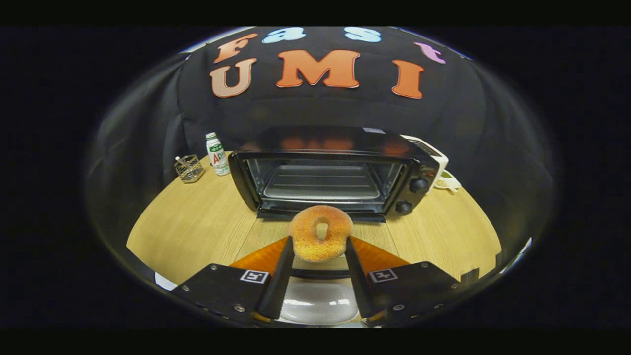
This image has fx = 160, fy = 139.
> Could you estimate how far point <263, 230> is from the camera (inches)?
roughly 13.0 in
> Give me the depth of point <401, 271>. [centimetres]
roughly 6.8 cm
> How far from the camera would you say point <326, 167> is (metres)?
roughly 0.457 m
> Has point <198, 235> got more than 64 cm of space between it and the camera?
no
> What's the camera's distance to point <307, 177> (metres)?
roughly 0.404 m
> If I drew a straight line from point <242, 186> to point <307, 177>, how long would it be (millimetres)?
roughly 168 mm
